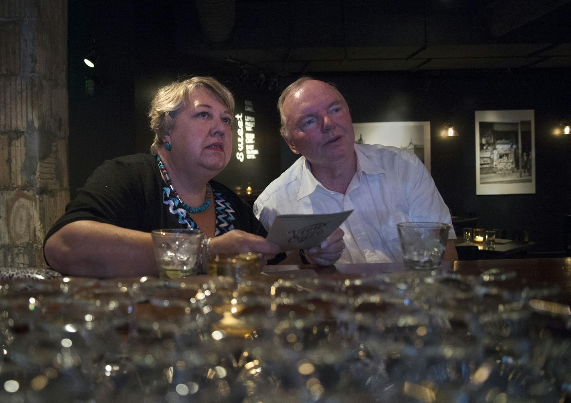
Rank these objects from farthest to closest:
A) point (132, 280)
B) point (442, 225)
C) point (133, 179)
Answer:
point (133, 179) > point (442, 225) > point (132, 280)

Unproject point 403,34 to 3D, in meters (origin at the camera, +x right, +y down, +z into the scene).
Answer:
(1.80, -2.54, 7.31)

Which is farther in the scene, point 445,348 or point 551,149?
point 551,149

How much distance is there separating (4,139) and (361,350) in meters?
3.07

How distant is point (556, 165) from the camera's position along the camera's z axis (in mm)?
9531

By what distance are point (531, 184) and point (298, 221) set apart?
951 centimetres

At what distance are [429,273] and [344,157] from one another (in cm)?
139

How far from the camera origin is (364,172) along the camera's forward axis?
7.88 ft

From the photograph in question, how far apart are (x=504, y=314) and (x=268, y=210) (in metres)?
1.90

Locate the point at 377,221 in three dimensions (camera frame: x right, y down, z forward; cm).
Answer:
(45, 10, 232)

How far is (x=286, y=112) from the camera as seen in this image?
8.76 feet

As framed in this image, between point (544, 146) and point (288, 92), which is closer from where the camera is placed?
point (288, 92)

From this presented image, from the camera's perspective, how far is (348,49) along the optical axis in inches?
297

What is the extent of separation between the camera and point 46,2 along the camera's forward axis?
3092 mm

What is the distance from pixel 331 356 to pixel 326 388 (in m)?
0.03

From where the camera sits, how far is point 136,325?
66 cm

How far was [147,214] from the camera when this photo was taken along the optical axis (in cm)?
193

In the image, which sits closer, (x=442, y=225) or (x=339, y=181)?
(x=442, y=225)

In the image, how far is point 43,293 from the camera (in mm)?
801

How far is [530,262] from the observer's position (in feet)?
4.92

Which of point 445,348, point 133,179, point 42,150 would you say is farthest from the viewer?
point 42,150

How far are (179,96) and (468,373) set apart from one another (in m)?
1.84

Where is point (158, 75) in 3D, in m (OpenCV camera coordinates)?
(-1.76, -1.73, 6.62)
